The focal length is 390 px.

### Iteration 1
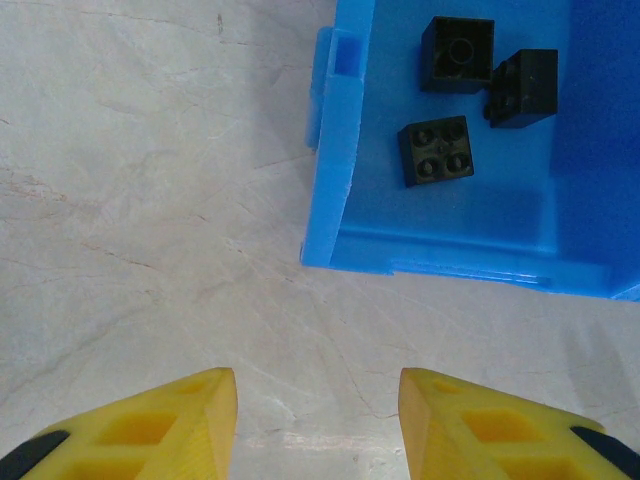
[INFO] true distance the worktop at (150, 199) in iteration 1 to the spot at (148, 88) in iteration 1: 61 mm

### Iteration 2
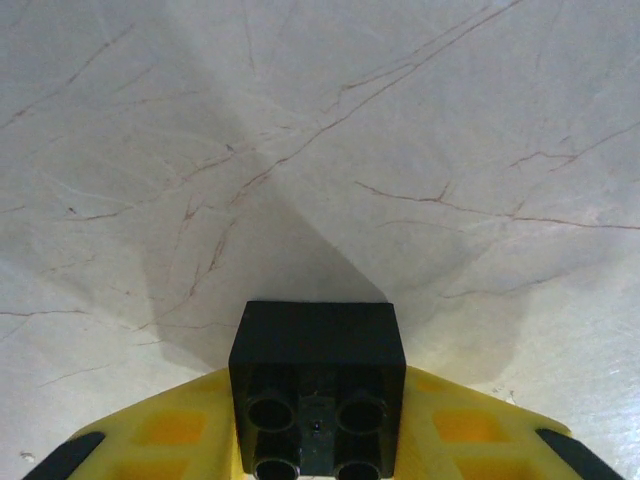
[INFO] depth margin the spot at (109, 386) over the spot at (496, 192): 29 mm

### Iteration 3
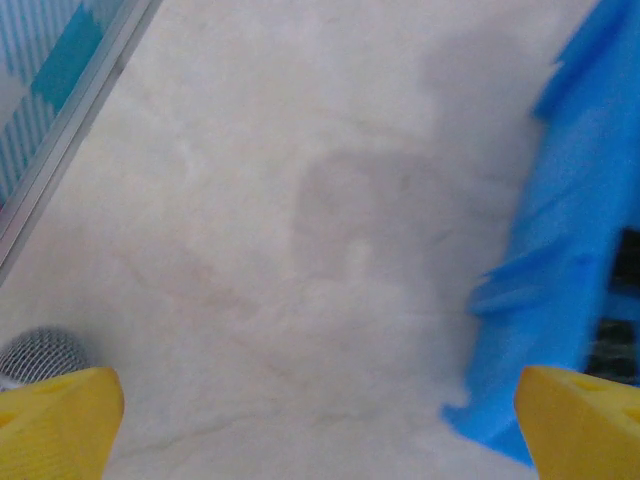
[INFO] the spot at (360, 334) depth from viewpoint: 230 mm
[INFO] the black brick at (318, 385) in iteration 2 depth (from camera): 70 mm
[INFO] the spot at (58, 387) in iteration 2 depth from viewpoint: 104 mm
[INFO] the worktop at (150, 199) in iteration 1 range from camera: 217 mm
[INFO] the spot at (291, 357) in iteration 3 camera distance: 230 mm
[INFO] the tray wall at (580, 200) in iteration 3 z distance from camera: 142 mm
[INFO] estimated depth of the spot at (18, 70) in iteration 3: 289 mm
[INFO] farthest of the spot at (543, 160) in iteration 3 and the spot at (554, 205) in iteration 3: the spot at (543, 160) in iteration 3
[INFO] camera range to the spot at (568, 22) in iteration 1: 224 mm
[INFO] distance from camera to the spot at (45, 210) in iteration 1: 214 mm
